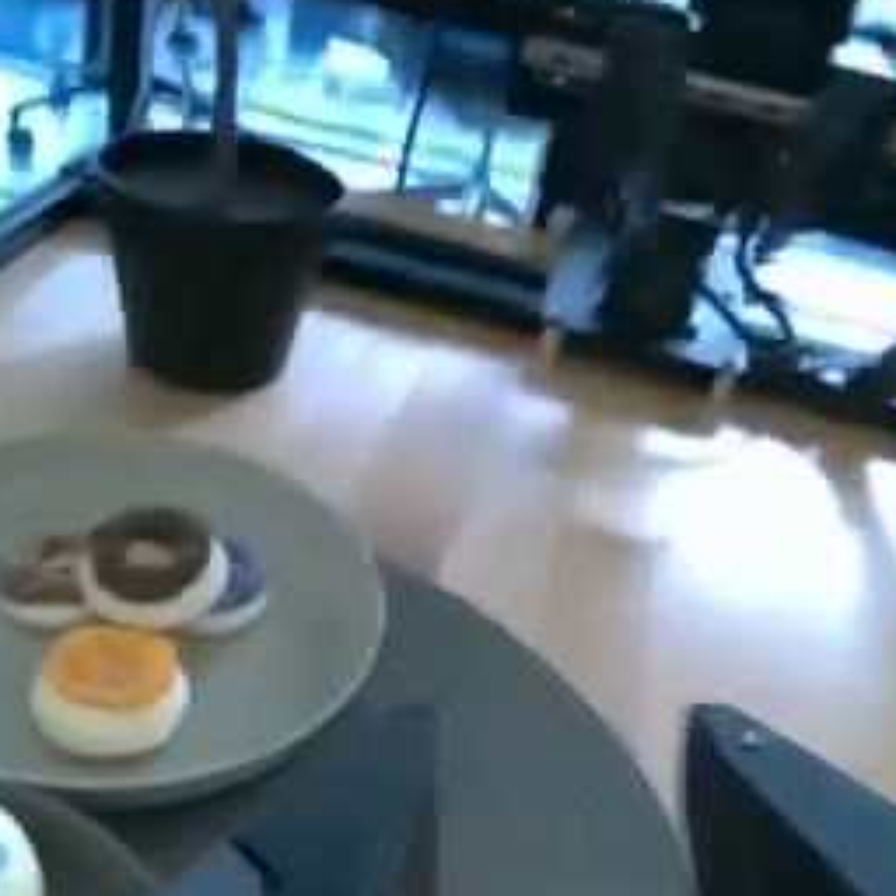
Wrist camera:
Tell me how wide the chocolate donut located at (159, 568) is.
1.8 inches
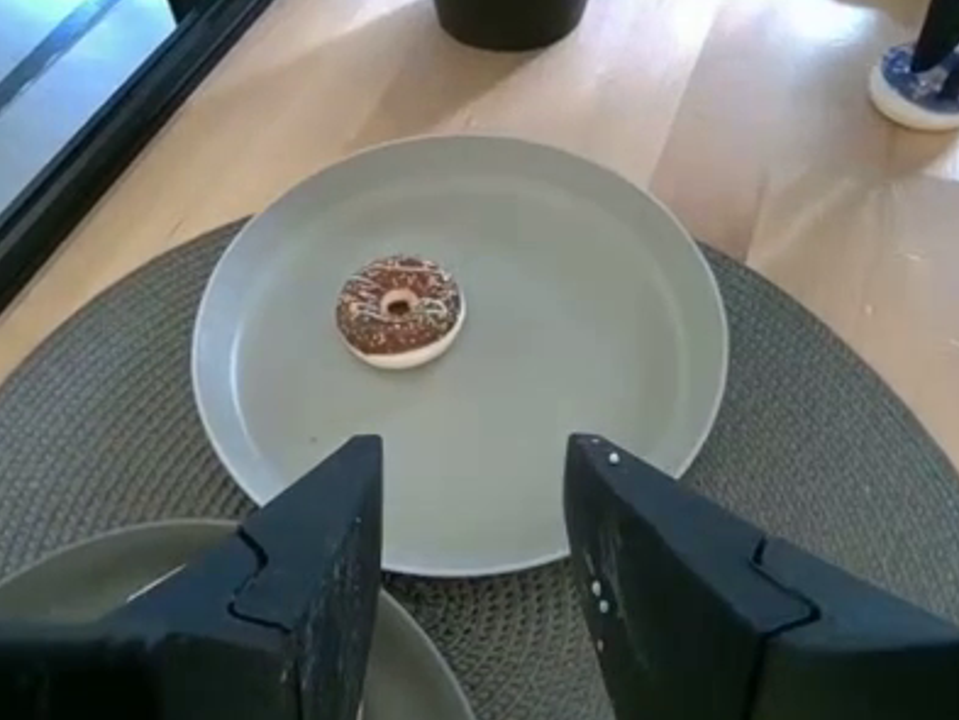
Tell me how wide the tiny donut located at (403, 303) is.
1.9 inches
